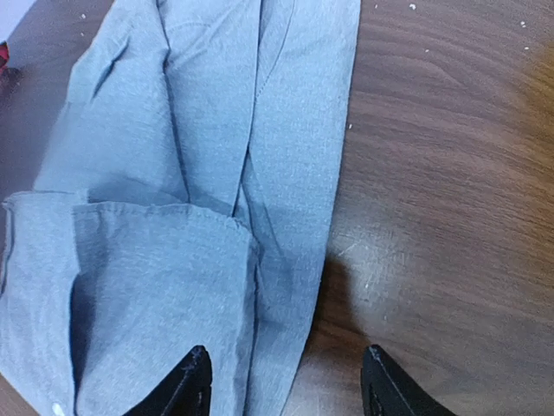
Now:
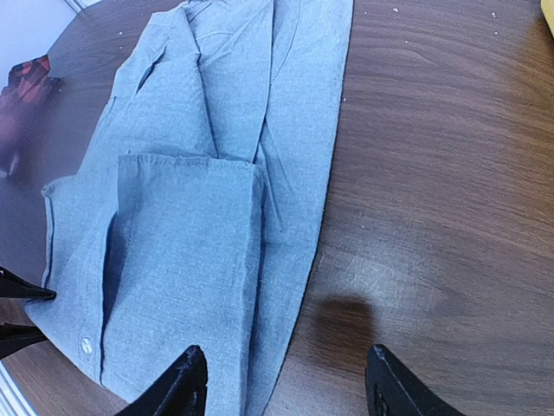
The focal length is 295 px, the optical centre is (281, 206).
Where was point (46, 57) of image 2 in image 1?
[4, 44]
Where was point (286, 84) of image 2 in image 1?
[275, 99]
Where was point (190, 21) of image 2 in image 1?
[160, 5]
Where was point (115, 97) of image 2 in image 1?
[69, 103]
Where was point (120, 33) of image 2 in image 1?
[83, 16]
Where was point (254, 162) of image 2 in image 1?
[236, 215]
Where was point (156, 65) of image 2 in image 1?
[116, 62]
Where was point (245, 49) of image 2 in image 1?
[224, 47]
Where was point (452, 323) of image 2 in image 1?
[453, 401]
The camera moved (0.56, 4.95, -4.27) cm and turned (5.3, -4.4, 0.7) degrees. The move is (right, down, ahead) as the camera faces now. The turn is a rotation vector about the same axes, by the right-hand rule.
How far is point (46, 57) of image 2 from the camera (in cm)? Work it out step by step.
Same point in image 1: (4, 44)
Lens distortion: too large to triangulate
Depth by eye ≈ 38.0 cm
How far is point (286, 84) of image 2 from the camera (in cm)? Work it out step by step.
Same point in image 1: (275, 99)
Lens distortion: too large to triangulate
Depth by eye ≈ 23.3 cm
